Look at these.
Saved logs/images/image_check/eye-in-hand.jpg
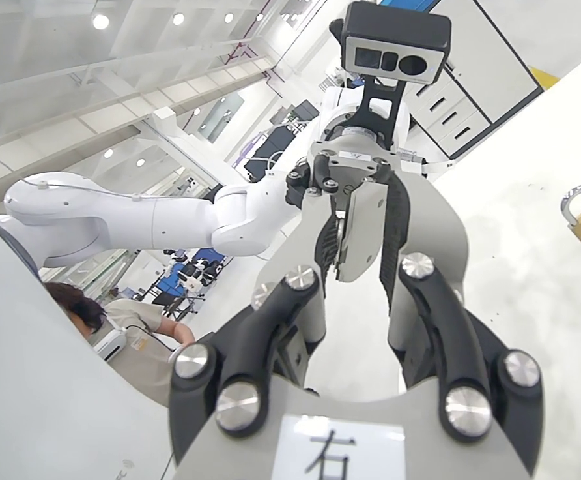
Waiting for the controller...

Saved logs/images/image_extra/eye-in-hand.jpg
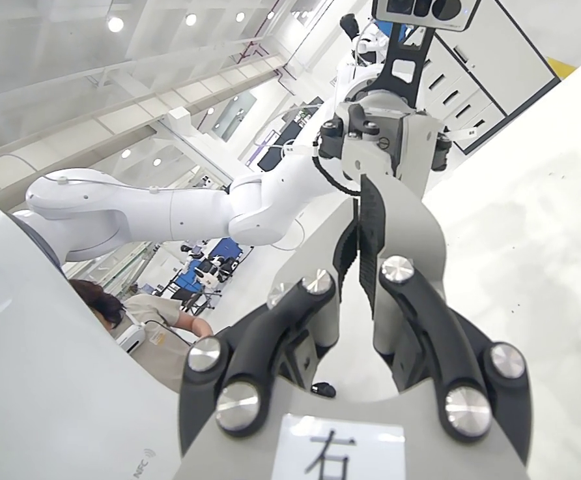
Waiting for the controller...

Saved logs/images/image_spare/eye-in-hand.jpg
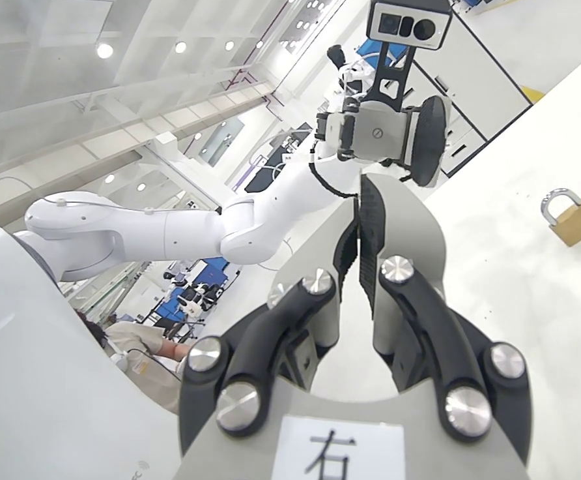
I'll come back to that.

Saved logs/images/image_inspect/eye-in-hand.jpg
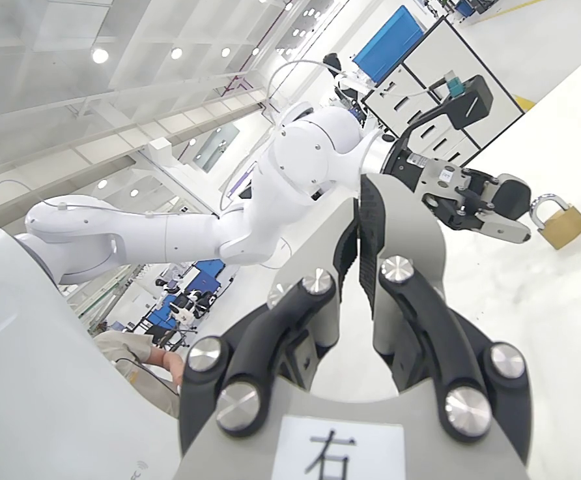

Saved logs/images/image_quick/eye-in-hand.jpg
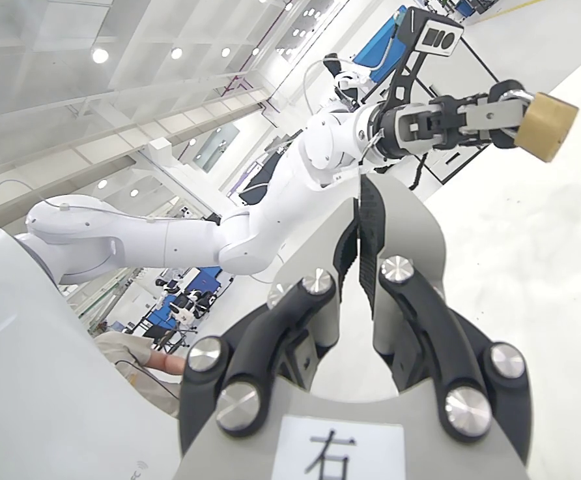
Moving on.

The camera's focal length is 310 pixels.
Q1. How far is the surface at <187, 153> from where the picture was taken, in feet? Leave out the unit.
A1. 21.1

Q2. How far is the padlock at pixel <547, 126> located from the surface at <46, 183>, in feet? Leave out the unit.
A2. 16.1

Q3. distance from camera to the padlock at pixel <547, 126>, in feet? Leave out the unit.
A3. 0.6

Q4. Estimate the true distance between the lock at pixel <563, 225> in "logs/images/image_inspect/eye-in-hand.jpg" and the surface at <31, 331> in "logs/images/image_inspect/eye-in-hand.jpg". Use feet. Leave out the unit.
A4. 2.0

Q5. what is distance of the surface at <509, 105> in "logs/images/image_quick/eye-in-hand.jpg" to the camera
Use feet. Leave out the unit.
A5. 0.7

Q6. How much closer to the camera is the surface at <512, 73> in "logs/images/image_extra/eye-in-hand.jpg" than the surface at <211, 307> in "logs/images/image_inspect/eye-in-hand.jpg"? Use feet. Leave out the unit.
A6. 13.4

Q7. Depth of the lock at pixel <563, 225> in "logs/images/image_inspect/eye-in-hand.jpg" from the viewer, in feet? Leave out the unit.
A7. 0.9

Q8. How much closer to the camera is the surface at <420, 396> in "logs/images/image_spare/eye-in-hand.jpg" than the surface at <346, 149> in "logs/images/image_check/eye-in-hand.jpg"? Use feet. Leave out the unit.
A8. 0.6

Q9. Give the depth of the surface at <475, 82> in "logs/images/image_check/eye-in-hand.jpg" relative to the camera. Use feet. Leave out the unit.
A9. 5.9

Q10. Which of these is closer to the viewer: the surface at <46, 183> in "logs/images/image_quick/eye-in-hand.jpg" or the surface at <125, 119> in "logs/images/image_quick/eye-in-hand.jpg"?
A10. surface at <46, 183> in "logs/images/image_quick/eye-in-hand.jpg"

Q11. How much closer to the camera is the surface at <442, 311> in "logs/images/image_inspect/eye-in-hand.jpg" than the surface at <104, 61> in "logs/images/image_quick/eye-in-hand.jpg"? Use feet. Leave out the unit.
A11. 12.6

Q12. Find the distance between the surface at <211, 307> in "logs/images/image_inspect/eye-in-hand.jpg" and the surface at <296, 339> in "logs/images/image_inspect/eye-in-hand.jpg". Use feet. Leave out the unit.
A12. 19.4

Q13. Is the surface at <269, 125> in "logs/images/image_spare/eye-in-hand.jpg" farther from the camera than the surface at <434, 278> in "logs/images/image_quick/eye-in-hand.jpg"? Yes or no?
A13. Yes

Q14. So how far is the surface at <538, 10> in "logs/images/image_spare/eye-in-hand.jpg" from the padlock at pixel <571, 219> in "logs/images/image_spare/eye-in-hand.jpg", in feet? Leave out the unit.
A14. 15.3

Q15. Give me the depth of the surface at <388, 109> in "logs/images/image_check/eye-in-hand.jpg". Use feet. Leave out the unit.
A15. 0.8

